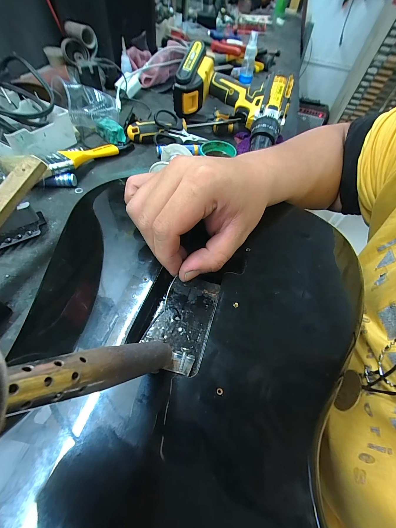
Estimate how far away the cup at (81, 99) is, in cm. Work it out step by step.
Opposite edges: (53, 90), (118, 111)
Physical span ≈ 12.4 cm
Span in pixels = √((118 - 53)² + (111 - 90)²) = 68 px
Focal length ≈ 220 px
Depth = focal length · physical span / span in pixels = 220 · 12.4 / 68 = 40.1 cm
